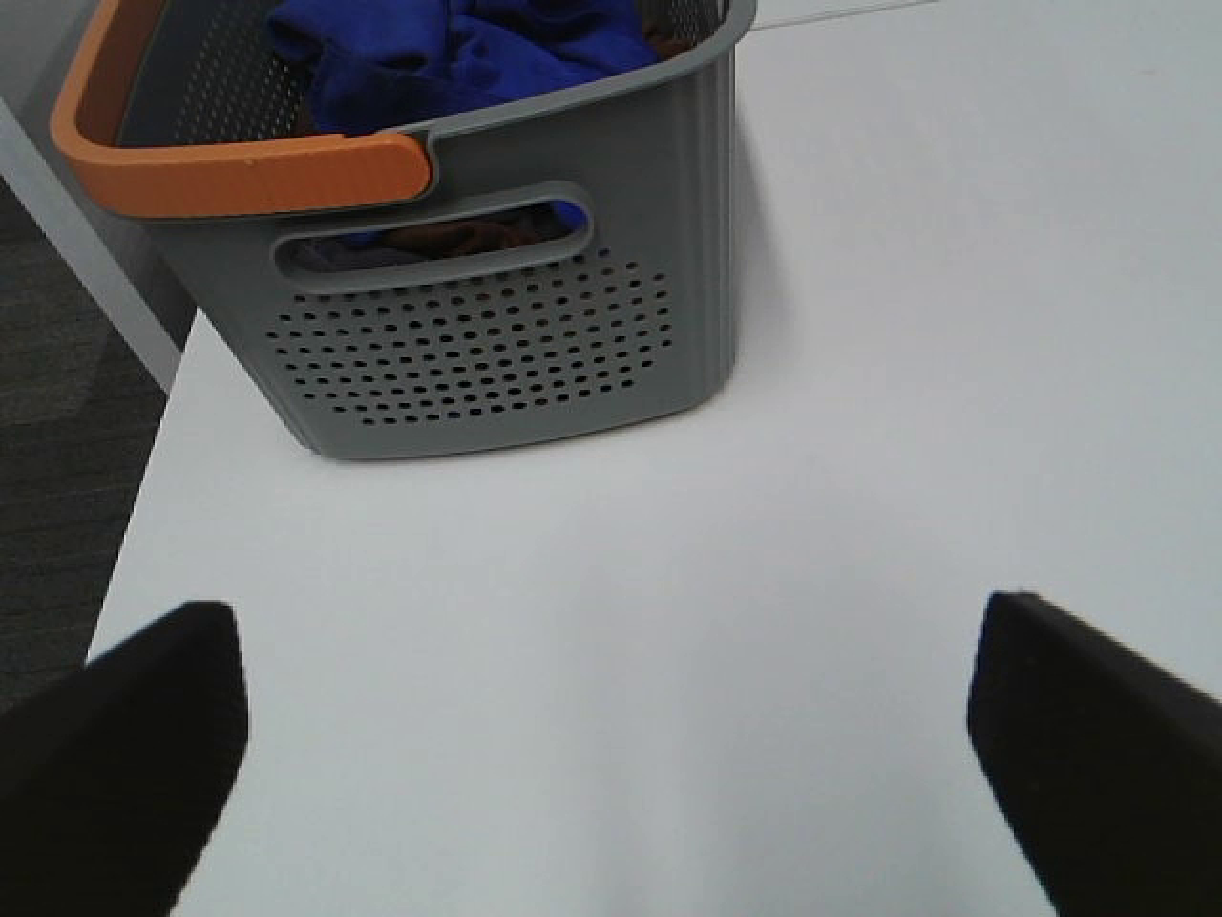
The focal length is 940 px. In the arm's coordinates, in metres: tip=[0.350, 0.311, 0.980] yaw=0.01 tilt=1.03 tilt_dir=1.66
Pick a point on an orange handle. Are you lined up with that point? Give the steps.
Orange handle: pixel (228, 167)
Going straight down, the gripper lands: below the image
Error right in the image ≈ -0.135 m
Error up in the image ≈ 0.212 m
Image right, in the arm's axes = (cos(yaw), sin(yaw)) = (cos(0.01), sin(0.01)) = (1.000, 0.010)
Image up, in the arm's axes = (-sin(yaw), cos(yaw)) = (-0.010, 1.000)
Move = error right · image right + error up · image up = -0.135 · (1.000, 0.010) + 0.212 · (-0.010, 1.000) = (-0.137, 0.211) m
Goal = tip + move = (0.350, 0.311) + (-0.137, 0.211) = (0.213, 0.522) m
Length of the move = √((-0.137)² + 0.211²) = 0.252 m
Lined up (within 0.02 m)? 0.252 ≥ 0.02, so no
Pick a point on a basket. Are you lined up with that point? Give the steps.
Basket: pixel (497, 344)
Going straight down, the gripper lands: below the image
Error right in the image ≈ -0.069 m
Error up in the image ≈ 0.226 m
Image right, in the arm's axes = (cos(yaw), sin(yaw)) = (cos(0.01), sin(0.01)) = (1.000, 0.010)
Image up, in the arm's axes = (-sin(yaw), cos(yaw)) = (-0.010, 1.000)
Move = error right · image right + error up · image up = -0.069 · (1.000, 0.010) + 0.226 · (-0.010, 1.000) = (-0.071, 0.225) m
Goal = tip + move = (0.350, 0.311) + (-0.071, 0.225) = (0.279, 0.536) m
Length of the move = √((-0.071)² + 0.225²) = 0.236 m
Lined up (within 0.02 m)? 0.236 ≥ 0.02, so no
